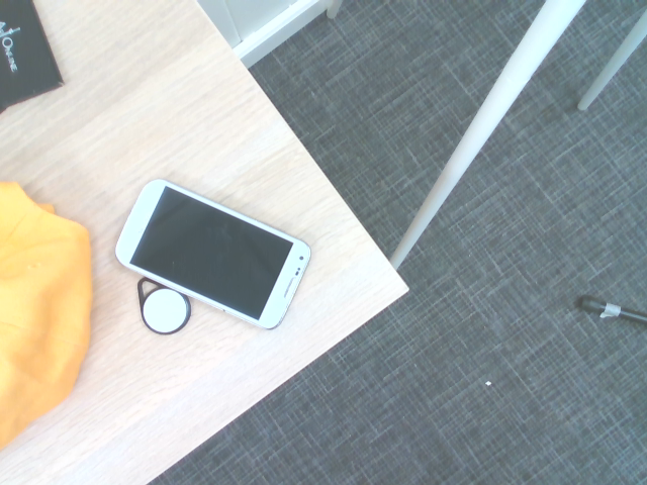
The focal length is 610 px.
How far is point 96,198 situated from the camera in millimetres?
449

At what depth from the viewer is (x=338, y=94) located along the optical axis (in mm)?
1231

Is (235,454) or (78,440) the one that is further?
(235,454)

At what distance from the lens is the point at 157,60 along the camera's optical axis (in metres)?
0.454

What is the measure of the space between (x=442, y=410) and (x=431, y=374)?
7.2cm

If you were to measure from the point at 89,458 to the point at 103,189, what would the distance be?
19.3cm

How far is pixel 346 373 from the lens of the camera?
46.90 inches

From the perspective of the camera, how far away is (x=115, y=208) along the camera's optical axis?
0.449 m

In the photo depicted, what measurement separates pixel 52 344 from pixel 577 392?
1.055 metres

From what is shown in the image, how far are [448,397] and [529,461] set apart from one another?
193mm

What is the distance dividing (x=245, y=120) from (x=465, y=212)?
0.827 meters

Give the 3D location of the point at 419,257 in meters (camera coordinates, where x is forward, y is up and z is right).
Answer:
(1.201, -0.040, 0.185)

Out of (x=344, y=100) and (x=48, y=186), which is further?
(x=344, y=100)

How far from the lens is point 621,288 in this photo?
1197mm

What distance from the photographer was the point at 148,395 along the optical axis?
1.452 feet

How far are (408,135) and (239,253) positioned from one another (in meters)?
0.848

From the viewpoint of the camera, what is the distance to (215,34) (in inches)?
17.91

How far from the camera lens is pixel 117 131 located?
1.479 feet

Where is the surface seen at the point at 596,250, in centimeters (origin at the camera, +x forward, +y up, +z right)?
(120.1, -2.6, 52.8)

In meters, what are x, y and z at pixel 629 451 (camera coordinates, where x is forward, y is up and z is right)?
(1.182, -0.410, 0.582)
